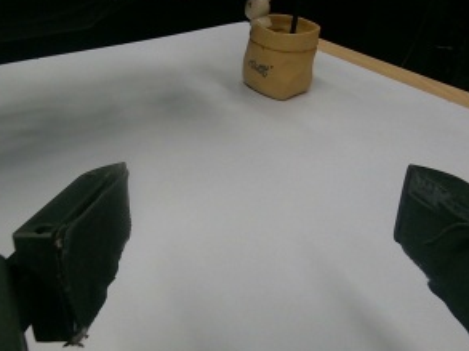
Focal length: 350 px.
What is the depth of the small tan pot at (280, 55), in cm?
40.8
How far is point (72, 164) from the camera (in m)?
0.30
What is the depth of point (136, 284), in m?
0.21
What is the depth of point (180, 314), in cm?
19.4
